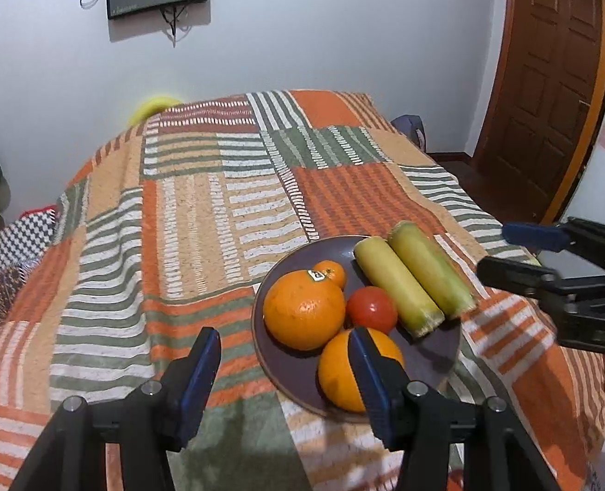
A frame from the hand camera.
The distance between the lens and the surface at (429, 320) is 0.219 meters.
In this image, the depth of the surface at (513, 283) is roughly 0.126 meters.
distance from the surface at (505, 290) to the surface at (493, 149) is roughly 2.185 meters
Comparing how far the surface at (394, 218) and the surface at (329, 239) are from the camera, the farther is the surface at (394, 218).
